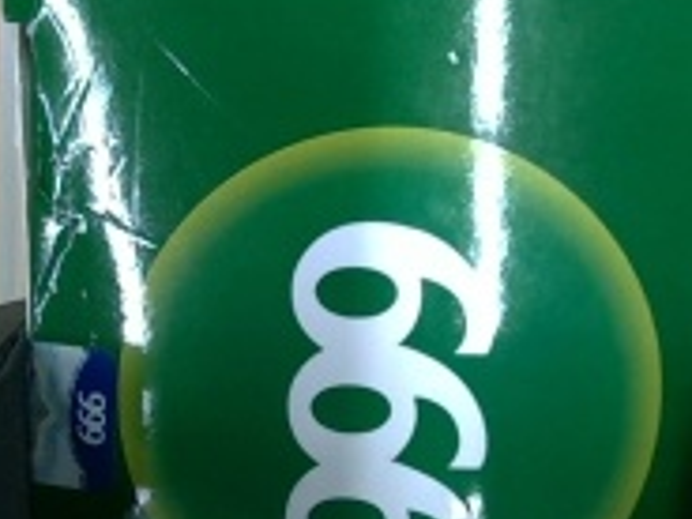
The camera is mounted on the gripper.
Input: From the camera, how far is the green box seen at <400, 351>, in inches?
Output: 3.1 inches
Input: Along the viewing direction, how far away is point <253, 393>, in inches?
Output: 3.1 inches
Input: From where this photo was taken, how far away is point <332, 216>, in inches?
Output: 3.1 inches
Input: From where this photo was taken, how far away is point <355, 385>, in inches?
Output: 3.1 inches
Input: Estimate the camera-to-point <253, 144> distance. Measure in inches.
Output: 3.1 inches
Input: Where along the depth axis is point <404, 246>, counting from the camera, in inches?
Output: 3.1 inches
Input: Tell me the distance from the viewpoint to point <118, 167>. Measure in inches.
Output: 3.0 inches
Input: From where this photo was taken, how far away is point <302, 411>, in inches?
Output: 3.2 inches
